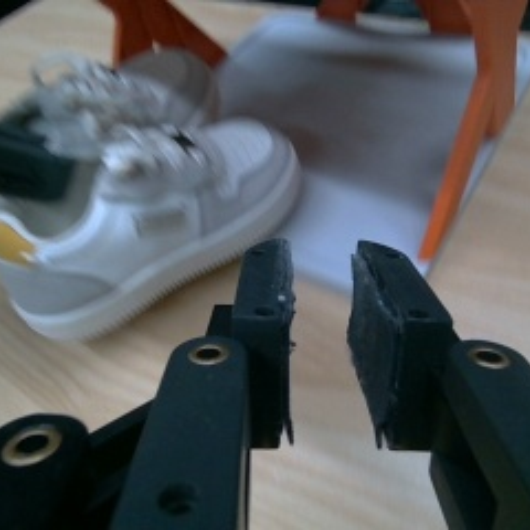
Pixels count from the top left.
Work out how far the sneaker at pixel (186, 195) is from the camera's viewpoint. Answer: 21.8 centimeters
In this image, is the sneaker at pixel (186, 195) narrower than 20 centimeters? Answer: yep
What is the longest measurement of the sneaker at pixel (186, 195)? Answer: 15.4 centimeters
